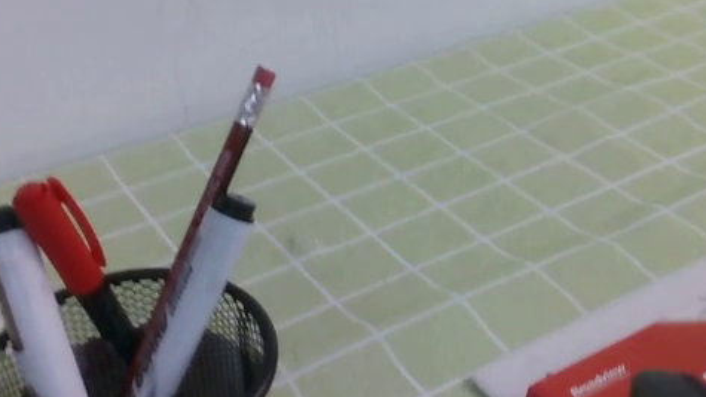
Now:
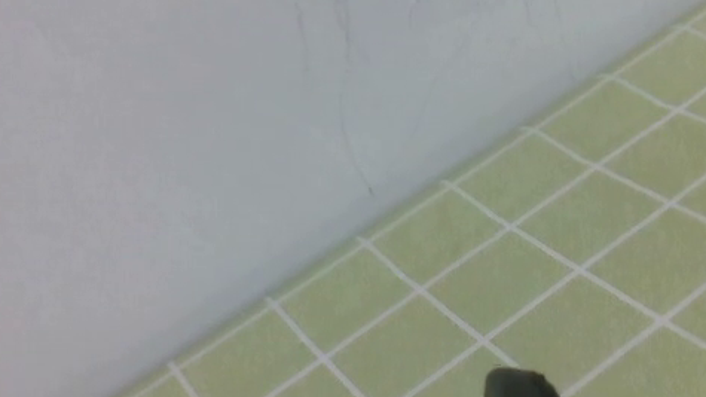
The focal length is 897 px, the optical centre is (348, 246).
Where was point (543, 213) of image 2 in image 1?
[290, 140]
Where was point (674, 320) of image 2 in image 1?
[340, 201]
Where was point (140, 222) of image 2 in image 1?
[25, 73]
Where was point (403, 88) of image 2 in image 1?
[221, 43]
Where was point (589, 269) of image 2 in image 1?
[305, 172]
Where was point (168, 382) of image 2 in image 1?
[17, 186]
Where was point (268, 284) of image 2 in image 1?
[101, 147]
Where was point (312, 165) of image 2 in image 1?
[150, 74]
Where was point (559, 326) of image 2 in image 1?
[275, 194]
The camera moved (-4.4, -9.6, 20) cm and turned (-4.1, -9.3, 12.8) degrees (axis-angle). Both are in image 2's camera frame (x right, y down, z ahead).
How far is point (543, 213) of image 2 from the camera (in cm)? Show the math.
Same point in image 1: (290, 140)
Lens distortion: small
Corrected for the turn = (290, 140) rotated by (4.1, 9.3, -12.8) degrees = (405, 74)
Shift in y = 74 - 213 = -139 px
Pixels from centre = 74 - 246 = -172 px
Depth = (focal length · move down - pixels from centre · move ahead) / shift = (897 · (-9.6) - (-172) · 20) / (-139) = (-8611.2 - (-3440)) / (-139) = -5171.2 / (-139) = 37.2 cm
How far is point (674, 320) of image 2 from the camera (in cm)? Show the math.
Same point in image 1: (340, 201)
Lens distortion: small
Corrected for the turn = (340, 201) rotated by (4.1, 9.3, -12.8) degrees = (469, 122)
Shift in x = 469 - 674 = -205 px
Pixels from centre = 469 - 348 = 121 px
Depth = (focal length · move right - pixels from centre · move ahead) / shift = (897 · (-4.4) - 121 · 20) / (-205) = (-3946.8 - 2420) / (-205) = -6366.8 / (-205) = 31.1 cm
